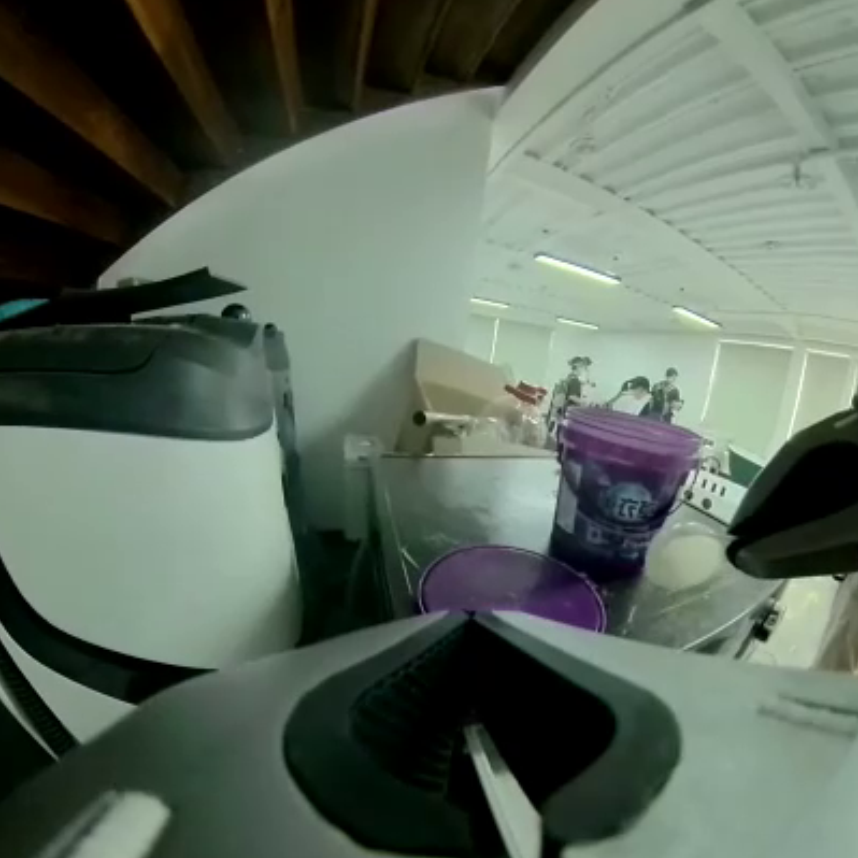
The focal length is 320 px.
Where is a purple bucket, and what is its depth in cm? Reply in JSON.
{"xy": [624, 467], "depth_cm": 30.1}
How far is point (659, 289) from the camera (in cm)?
379.8
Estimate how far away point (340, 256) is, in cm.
121.2
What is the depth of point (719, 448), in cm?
448.2
